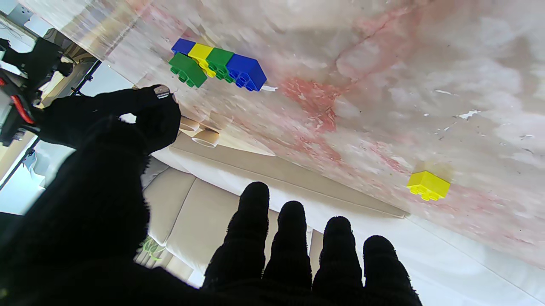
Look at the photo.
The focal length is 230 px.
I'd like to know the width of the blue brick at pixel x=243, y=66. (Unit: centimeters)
Best guess: 4.3 centimeters.
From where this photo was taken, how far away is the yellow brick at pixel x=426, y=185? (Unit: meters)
Roughly 0.267 meters.
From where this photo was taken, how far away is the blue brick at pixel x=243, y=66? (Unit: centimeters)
I'd say 24.2 centimeters.
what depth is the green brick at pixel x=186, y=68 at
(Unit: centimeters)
About 27.8 centimeters.
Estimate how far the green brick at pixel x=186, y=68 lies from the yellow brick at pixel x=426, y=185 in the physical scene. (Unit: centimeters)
Roughly 31.4 centimeters.
